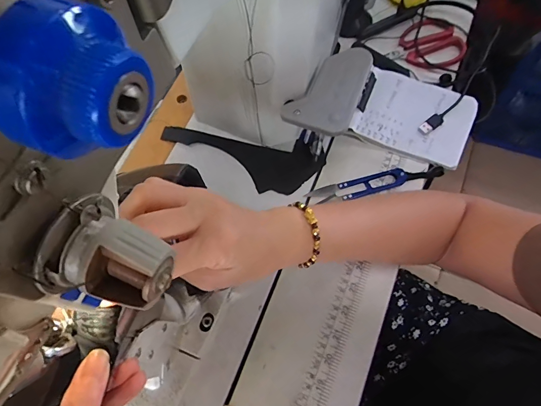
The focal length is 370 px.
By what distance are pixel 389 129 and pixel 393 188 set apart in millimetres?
76

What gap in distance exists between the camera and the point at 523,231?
1.081 feet

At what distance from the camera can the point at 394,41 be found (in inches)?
20.73

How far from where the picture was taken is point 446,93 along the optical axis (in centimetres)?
46.8

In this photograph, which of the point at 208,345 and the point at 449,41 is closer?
the point at 208,345

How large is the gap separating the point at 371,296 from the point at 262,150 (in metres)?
0.217

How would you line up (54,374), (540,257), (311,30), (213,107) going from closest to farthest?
(54,374)
(540,257)
(311,30)
(213,107)

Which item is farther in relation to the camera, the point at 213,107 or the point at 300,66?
the point at 213,107

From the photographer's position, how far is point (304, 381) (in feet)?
1.193

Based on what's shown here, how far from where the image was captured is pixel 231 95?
40.0 cm

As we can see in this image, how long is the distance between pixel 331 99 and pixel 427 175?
154 millimetres

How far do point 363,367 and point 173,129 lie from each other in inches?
13.98

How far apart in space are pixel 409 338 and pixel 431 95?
334 mm

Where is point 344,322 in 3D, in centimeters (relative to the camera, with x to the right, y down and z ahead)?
(7.7, 12.3, 38.1)

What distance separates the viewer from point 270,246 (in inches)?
10.20

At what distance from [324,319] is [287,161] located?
0.194m

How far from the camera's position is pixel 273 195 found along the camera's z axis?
0.443 metres

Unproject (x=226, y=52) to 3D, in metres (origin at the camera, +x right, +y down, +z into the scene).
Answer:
(-0.042, -0.144, 0.354)

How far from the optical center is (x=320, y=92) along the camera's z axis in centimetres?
38.2

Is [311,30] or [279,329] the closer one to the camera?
[311,30]

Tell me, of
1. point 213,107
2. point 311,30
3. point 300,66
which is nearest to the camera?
point 311,30

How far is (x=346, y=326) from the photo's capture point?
379mm

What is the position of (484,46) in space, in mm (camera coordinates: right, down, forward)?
(288, -211, 498)
